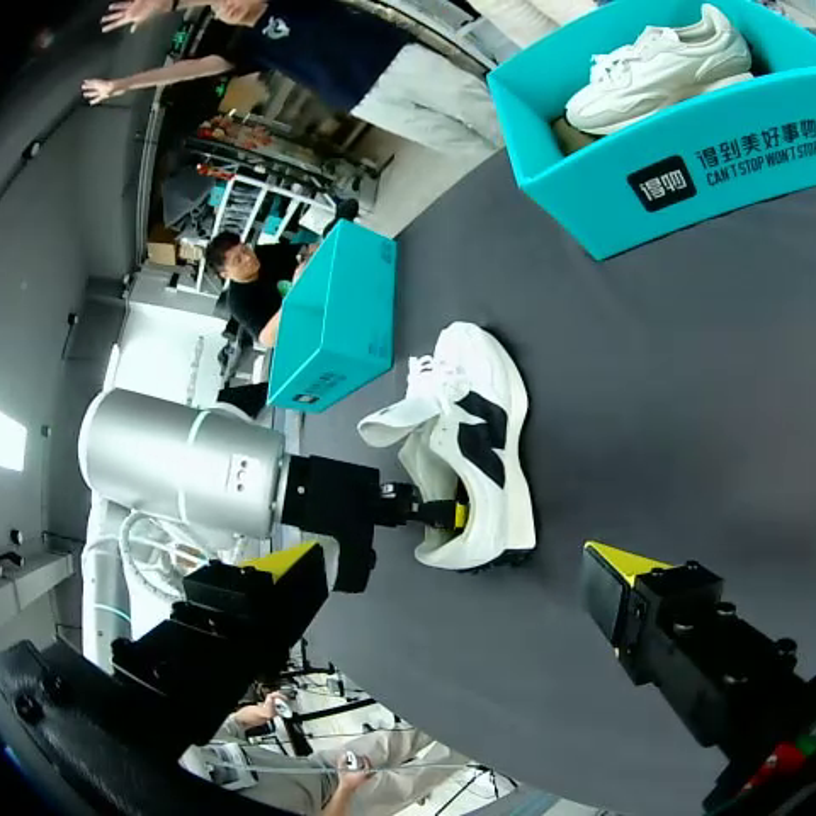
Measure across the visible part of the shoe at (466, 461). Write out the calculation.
Real span ≈ 23.8 cm
Edges: (420, 359), (507, 552)
Span in the image = √((507 − 420)² + (552 − 359)²) = 212 px
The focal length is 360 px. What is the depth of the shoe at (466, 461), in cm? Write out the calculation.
Depth = focal length × real span ÷ span in the image = 360 × 23.8 ÷ 212 = 40.4 cm
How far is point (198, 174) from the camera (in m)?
1.971
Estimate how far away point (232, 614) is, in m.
0.063
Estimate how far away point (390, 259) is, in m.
0.675
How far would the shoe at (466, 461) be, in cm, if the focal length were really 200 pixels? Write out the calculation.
Depth = focal length × real span ÷ span in the image = 200 × 23.8 ÷ 212 = 22.5 cm
